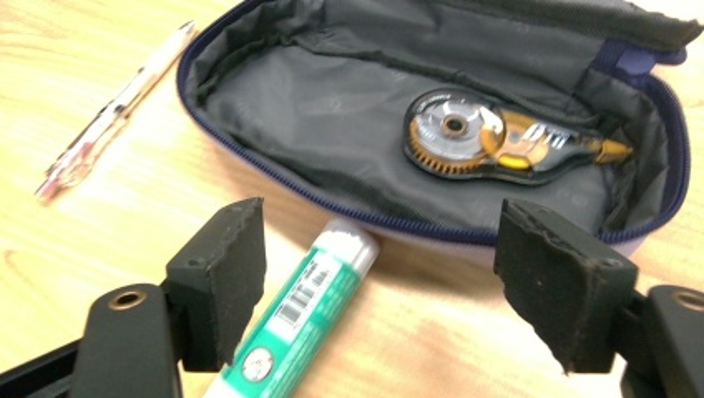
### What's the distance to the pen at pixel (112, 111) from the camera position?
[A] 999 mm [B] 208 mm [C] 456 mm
[B] 208 mm

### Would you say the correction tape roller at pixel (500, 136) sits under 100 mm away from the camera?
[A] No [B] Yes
[A] No

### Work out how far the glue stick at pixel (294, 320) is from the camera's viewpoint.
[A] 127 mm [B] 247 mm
[A] 127 mm

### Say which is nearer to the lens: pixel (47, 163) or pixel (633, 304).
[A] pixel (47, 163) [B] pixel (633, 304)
[B] pixel (633, 304)

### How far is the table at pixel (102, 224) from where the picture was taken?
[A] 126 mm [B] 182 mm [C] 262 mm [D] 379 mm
[B] 182 mm

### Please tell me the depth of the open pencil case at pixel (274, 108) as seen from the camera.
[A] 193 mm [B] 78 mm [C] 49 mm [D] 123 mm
[A] 193 mm

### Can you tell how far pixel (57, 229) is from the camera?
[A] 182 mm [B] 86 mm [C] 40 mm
[A] 182 mm

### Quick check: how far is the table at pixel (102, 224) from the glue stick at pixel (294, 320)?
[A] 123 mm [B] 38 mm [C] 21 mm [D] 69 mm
[A] 123 mm

